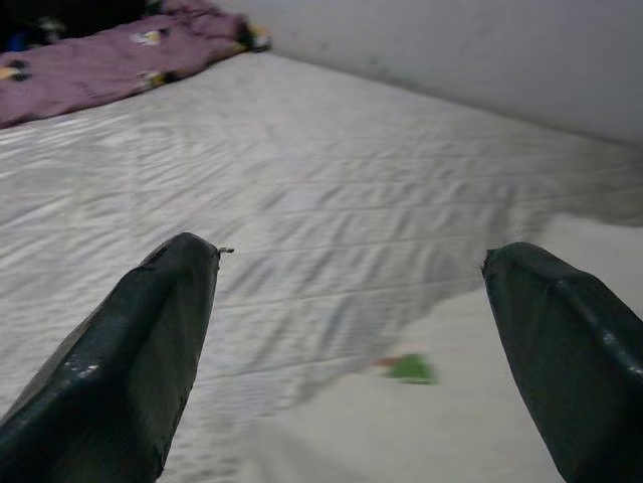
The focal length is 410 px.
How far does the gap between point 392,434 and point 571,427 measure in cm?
24.7

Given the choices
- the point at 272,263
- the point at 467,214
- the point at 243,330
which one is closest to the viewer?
the point at 243,330

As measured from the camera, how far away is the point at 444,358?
0.337m

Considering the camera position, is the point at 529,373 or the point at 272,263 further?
the point at 272,263

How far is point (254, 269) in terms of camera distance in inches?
23.10

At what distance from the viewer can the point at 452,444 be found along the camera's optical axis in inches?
10.91

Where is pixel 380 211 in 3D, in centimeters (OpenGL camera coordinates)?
(10.5, 4.7, -74.3)

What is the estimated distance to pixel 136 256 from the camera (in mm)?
580

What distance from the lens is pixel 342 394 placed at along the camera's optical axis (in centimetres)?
33.8

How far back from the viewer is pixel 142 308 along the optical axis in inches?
2.56

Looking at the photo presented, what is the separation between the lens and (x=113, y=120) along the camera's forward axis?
3.029 feet

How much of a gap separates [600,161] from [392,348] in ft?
3.126

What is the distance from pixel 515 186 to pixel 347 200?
395mm

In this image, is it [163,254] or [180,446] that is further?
[180,446]

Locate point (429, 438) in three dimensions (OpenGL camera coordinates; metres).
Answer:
(0.074, -0.138, -0.284)

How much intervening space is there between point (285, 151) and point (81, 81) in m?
0.592

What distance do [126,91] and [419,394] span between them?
1.044 meters

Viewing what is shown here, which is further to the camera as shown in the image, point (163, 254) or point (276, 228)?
point (276, 228)

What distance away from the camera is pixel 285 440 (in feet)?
1.082

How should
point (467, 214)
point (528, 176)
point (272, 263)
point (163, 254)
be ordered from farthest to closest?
1. point (528, 176)
2. point (467, 214)
3. point (272, 263)
4. point (163, 254)

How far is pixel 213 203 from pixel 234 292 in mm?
214

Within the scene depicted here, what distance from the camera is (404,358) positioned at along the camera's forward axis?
35.0cm

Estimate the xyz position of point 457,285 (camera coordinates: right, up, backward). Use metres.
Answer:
(0.203, -0.071, -0.614)
